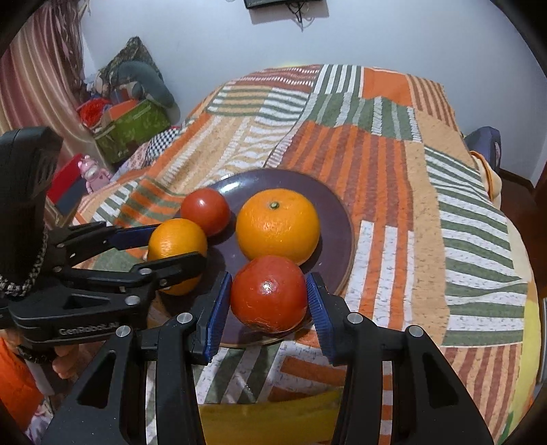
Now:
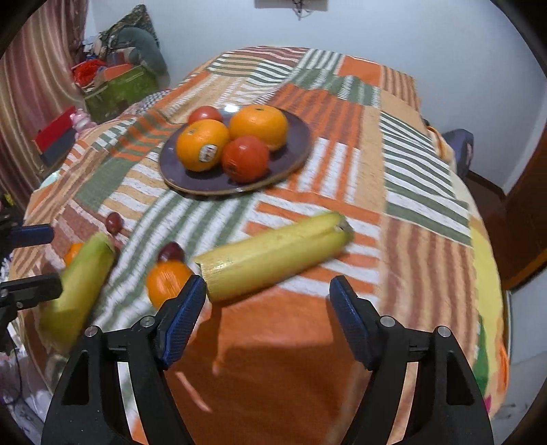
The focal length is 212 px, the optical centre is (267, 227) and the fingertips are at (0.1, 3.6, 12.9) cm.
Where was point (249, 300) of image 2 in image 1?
out of view
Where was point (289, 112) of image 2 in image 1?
[316, 178]
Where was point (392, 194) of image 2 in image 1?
[454, 318]
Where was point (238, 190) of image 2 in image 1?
[262, 343]
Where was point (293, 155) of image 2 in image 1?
[331, 264]
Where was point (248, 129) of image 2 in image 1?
[264, 242]
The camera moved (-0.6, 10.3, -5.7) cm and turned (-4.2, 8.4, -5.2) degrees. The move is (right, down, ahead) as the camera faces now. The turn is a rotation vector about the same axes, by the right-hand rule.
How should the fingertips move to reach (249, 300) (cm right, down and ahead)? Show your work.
In image 1: out of view, so can't triangulate
Depth by eye ~ 13.9 cm
Right of the camera ~ -1.2 cm
Down from the camera ~ 5.0 cm
From the fingertips = (right, down, depth) - fingertips = (-1.2, 5.0, 13.9) - (0.1, 3.6, 12.9) = (-1.3, 1.4, 1.0) cm
Between the fingers? maybe
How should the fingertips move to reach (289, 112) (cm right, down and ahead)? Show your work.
In image 1: (316, 178)
Lens distortion: too large to triangulate
Depth by eye ~ 27.2 cm
Right of the camera ~ 3.2 cm
Down from the camera ~ -16.4 cm
From the fingertips = (right, down, depth) - fingertips = (3.2, -16.4, 27.2) - (0.1, 3.6, 12.9) = (3.1, -20.0, 14.3) cm
Between the fingers? no
